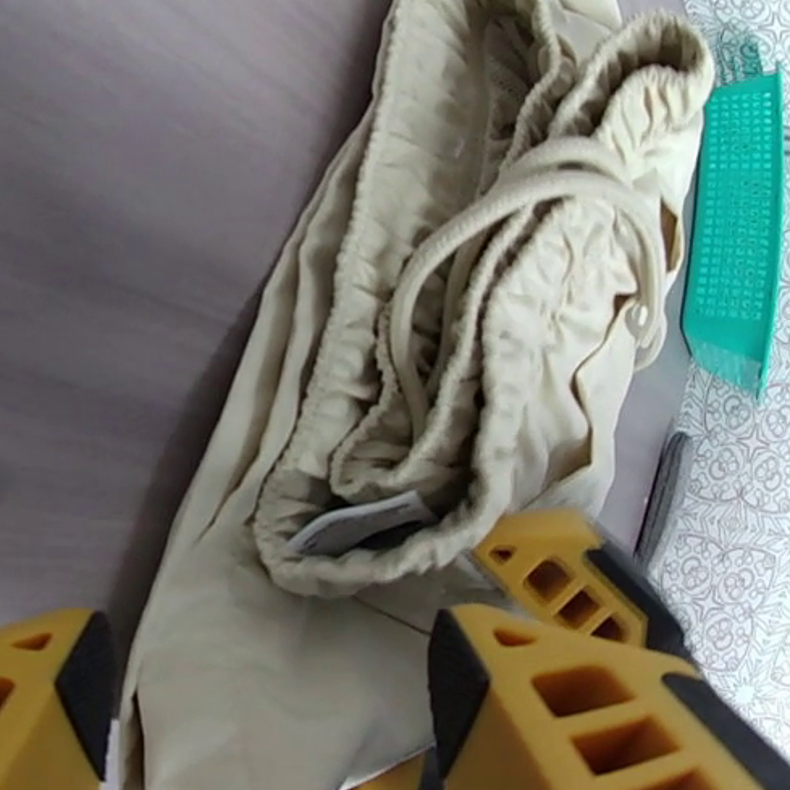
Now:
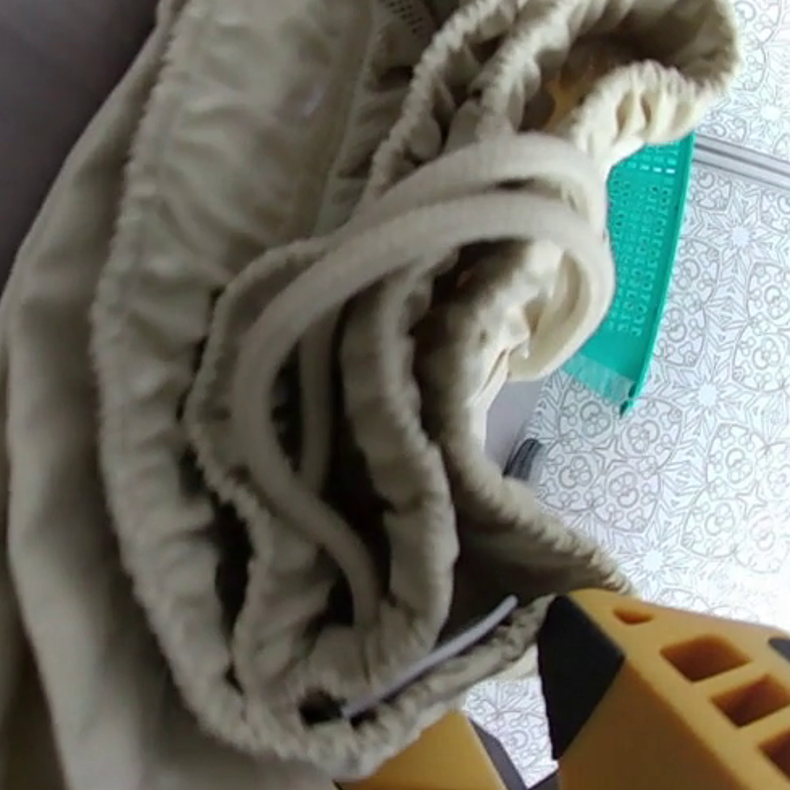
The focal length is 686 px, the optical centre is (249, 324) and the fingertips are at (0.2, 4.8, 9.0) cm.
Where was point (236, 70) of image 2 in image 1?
[413, 133]
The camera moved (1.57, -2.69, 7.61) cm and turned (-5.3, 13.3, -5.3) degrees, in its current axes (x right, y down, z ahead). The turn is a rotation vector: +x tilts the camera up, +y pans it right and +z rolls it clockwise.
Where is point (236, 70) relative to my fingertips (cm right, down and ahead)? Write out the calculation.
In image 1: (413, 133)
Lens distortion: too large to triangulate
Depth ≈ 8.7 cm
Right of the camera ≈ -0.2 cm
Down from the camera ≈ -3.4 cm
From the fingertips = (right, down, depth) - fingertips = (-0.2, -3.4, 8.7) - (0.2, 4.8, 9.0) = (-0.4, -8.2, -0.3) cm
Would closing now pinch that exact spot? no
